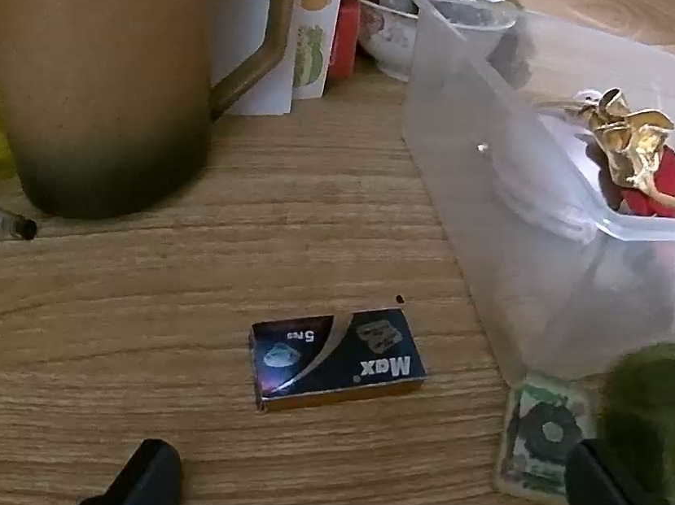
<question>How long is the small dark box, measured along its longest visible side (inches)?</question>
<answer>1.9 inches</answer>
